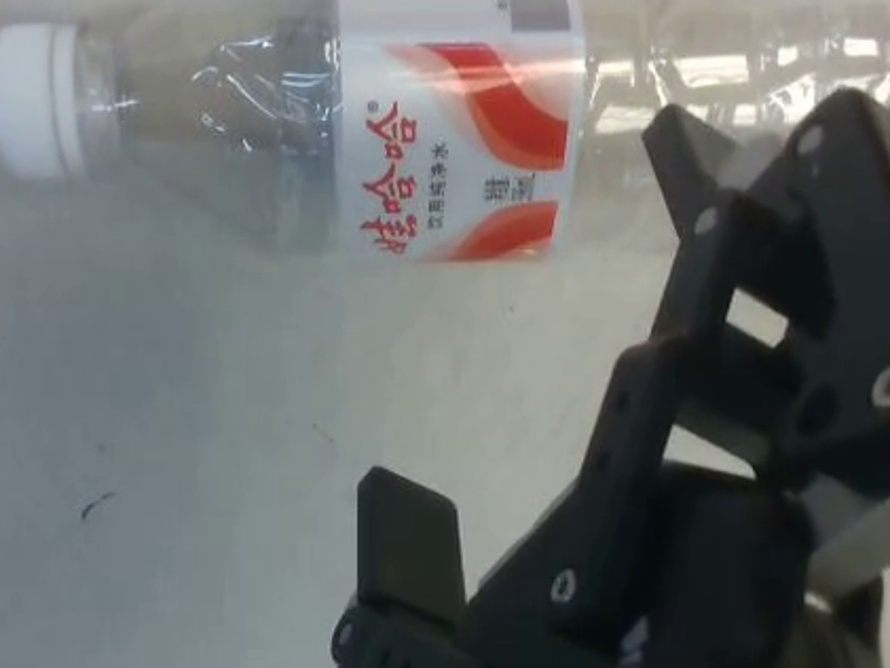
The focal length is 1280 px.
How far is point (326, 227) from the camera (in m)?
0.28
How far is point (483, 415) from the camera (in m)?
0.40
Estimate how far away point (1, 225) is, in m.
0.34
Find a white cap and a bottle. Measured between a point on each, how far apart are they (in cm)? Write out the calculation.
White cap: at (30, 72), depth ≈ 26.7 cm
Bottle: at (419, 115), depth ≈ 25.6 cm
Offset in the image plane ≈ 8.1 cm
Depth offset = 26.7 − 25.6 = 1.1 cm
Distance = √(offset in the image plane² + depth offset²) = √(8.1² + 1.1²) = 8.2 cm
